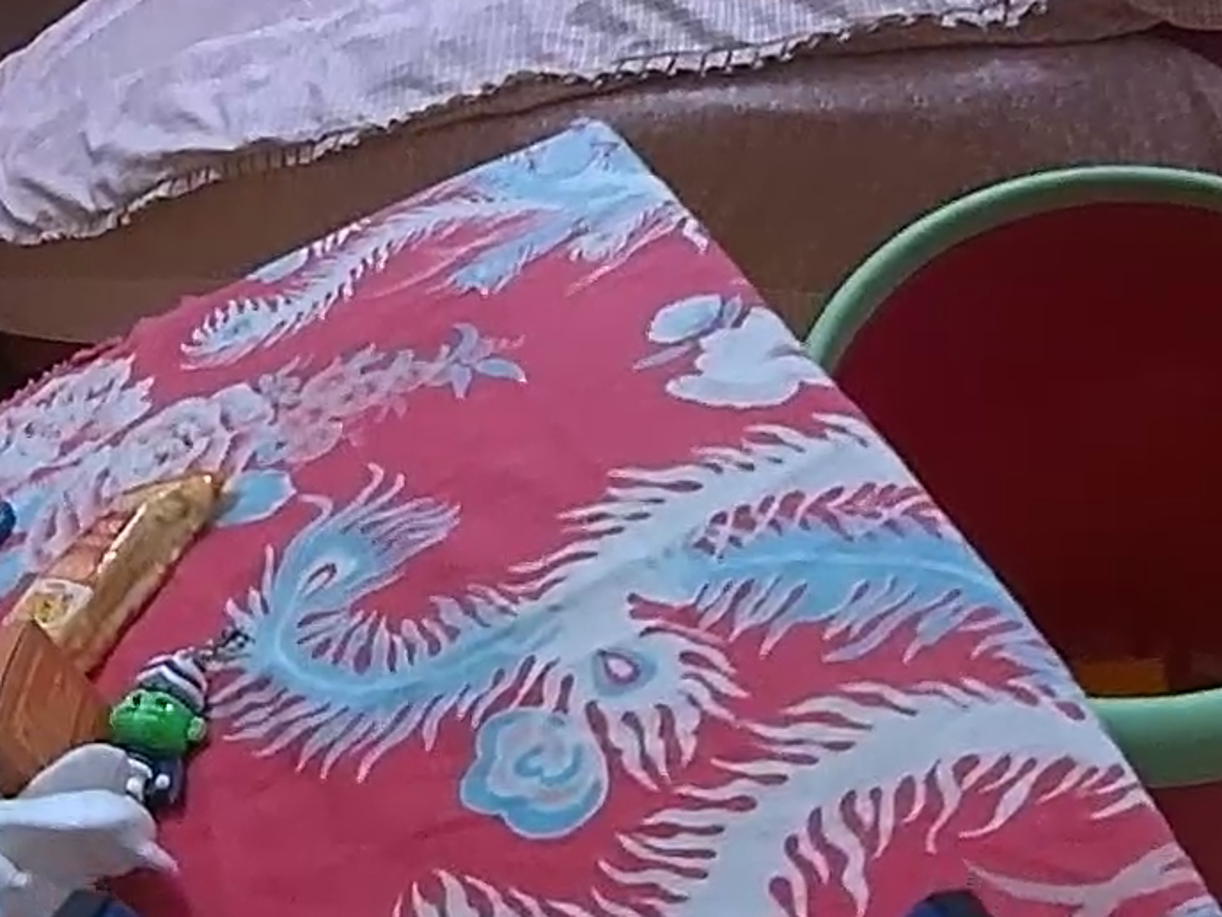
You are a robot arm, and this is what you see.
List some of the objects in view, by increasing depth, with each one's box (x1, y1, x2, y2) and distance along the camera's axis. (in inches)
green toy figurine: [105, 640, 229, 814]; 11.0 in
orange snack package: [11, 472, 227, 670]; 12.9 in

